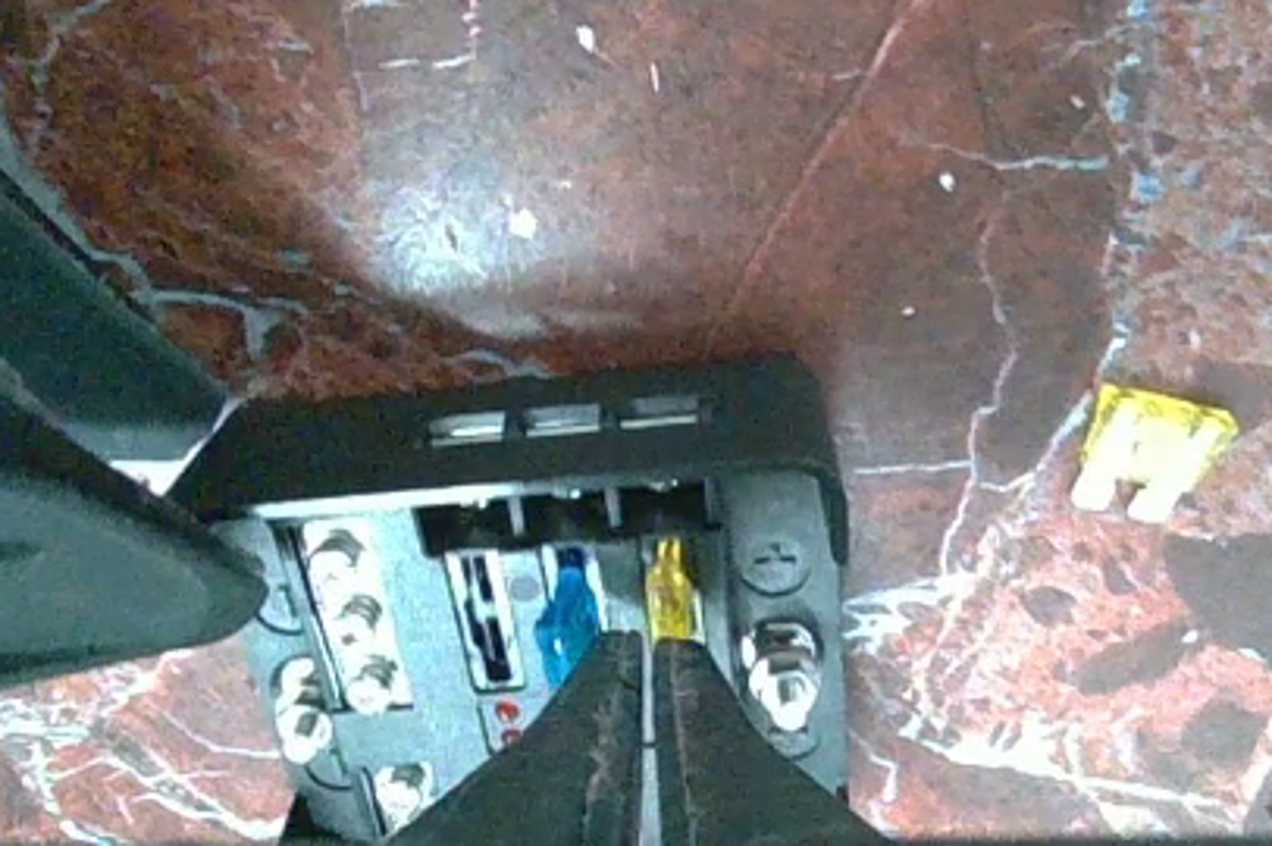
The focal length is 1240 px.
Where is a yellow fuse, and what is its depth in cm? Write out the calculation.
Position in the image: (1154, 443)
Opposite edges: (1085, 442), (1206, 472)
Span in pixels = sqrt((1206 - 1085)^2 + (472 - 442)^2) = 125 px
Physical span ≈ 1.8 cm
Depth = focal length * physical span / span in pixels = 1240 * 1.8 / 125 = 17.9 cm
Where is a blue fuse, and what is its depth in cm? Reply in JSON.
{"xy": [568, 625], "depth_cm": 15.7}
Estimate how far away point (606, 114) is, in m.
0.15
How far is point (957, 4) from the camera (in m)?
0.14
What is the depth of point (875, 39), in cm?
14.7
